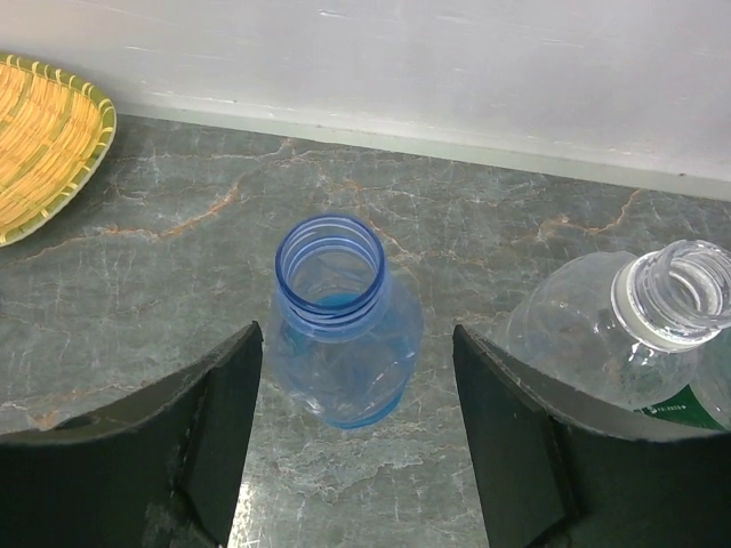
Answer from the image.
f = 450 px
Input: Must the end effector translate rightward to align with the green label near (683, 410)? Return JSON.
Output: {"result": true}
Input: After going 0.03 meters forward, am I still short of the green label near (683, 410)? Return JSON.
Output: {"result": false}
